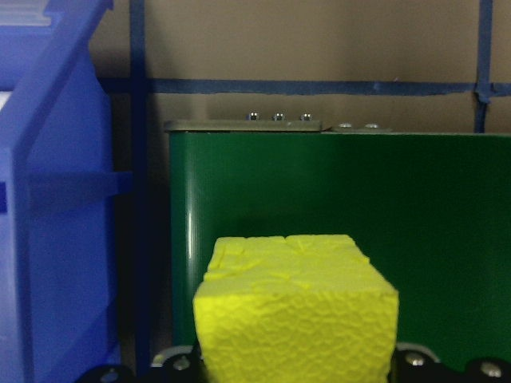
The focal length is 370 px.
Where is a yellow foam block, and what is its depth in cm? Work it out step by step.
Position in the image: (295, 309)
Endpoints: (194, 309), (397, 309)
Size in the image = 397 − 194 = 203 px
Physical size ≈ 6.3 cm
Depth = focal length × physical size / size in the image = 370 × 6.3 / 203 = 11.5 cm
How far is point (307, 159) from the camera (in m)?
0.196
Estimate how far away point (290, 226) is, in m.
0.199
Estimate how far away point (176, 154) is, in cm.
19.4
